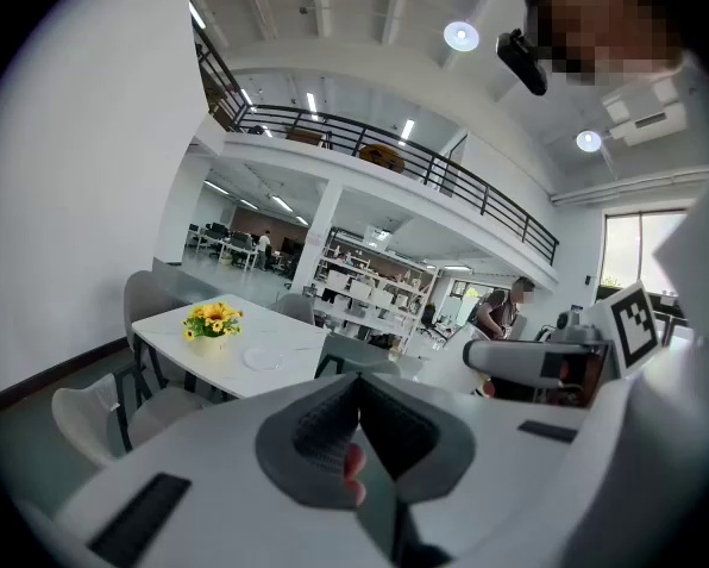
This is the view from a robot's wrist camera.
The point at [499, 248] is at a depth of 9.3 feet.
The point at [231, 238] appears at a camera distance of 16.9 feet.
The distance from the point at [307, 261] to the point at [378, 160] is 7.3 feet.
